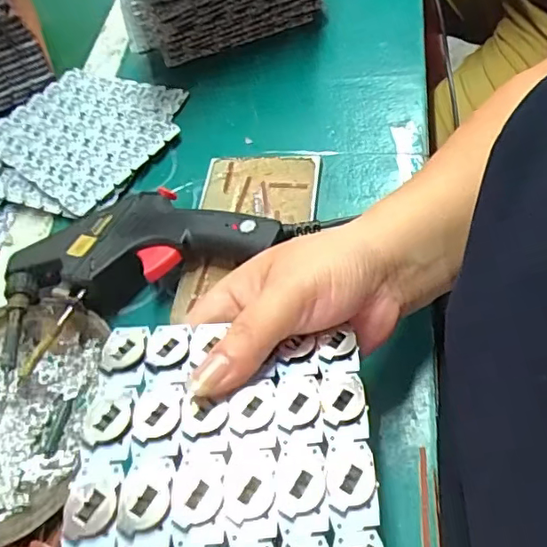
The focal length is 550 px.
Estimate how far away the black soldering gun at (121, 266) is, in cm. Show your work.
Edge pixels: (5, 362), (278, 221)
Actual span ≈ 21.2 cm
Span in the image = √((278 - 5)² + (362 - 221)²) = 307 px
Depth = focal length × actual span / span in the image = 550 × 21.2 / 307 = 38.0 cm
